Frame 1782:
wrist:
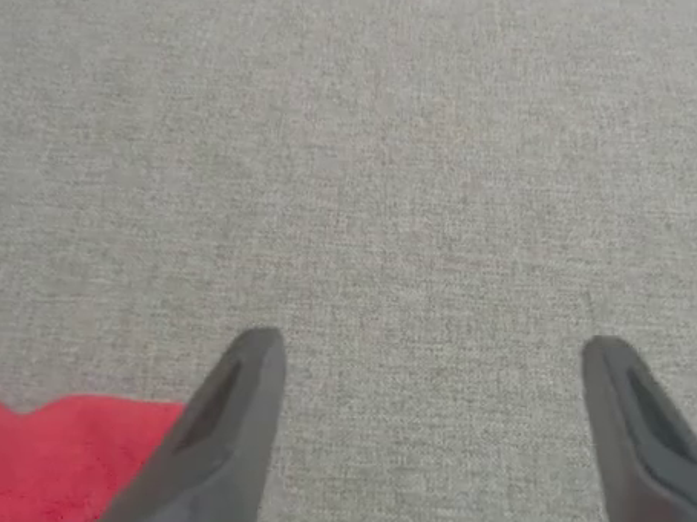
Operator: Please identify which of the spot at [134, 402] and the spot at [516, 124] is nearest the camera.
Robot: The spot at [134, 402].
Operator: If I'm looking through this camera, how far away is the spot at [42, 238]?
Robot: 8.4 inches.
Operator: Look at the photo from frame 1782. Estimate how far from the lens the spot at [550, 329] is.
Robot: 7.6 inches.
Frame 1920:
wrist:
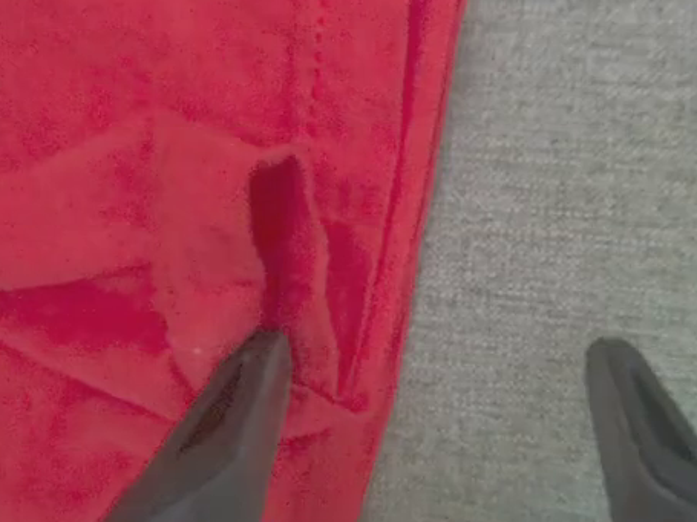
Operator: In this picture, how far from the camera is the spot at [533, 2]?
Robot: 4.3 inches.
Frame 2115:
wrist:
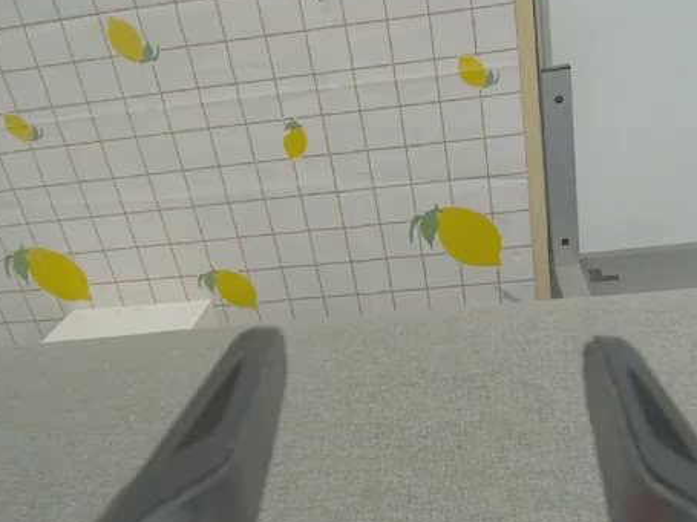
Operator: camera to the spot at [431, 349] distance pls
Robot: 17.6 inches.
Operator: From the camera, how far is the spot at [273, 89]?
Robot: 37.4 inches.
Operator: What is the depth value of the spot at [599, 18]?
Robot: 40.3 inches.
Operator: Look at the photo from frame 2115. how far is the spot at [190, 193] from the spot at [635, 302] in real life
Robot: 27.4 inches.
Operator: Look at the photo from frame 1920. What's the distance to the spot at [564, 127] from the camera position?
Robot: 4.3 inches.
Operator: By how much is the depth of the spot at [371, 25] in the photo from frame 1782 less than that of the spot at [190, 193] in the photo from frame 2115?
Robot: 29.7 inches.
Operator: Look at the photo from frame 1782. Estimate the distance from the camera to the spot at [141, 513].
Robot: 3.0 inches.
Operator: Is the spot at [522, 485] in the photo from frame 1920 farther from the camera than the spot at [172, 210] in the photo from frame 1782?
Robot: No.
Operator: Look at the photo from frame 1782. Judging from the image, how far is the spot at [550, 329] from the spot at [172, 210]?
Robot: 4.3 inches.
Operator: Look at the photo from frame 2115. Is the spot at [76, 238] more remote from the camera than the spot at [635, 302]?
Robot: Yes.
